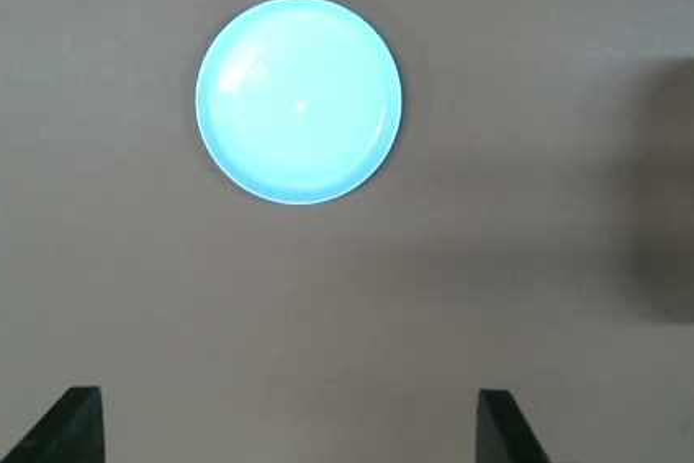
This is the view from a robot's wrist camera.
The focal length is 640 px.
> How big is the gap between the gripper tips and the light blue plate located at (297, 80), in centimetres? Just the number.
44.5
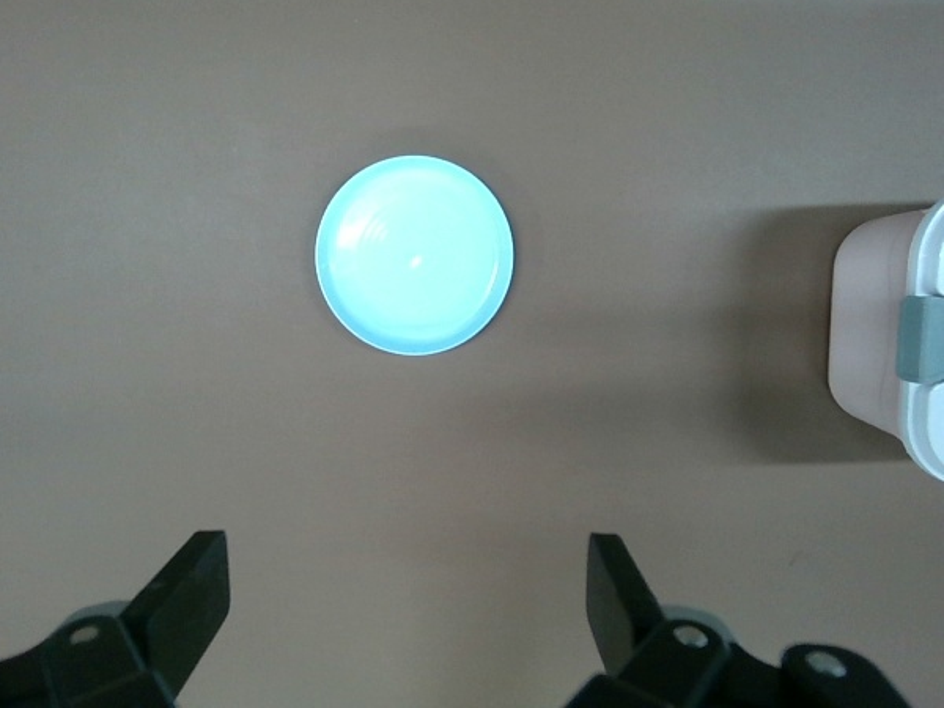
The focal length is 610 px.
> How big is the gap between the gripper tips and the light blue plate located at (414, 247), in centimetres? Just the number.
44.3
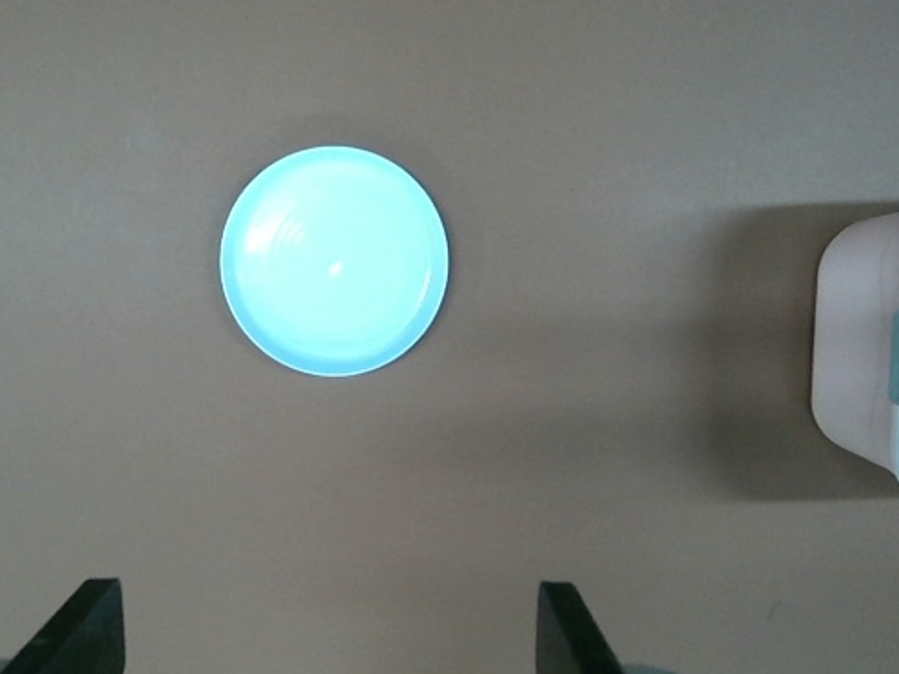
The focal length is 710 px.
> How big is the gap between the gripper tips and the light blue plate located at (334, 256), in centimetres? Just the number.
44.2
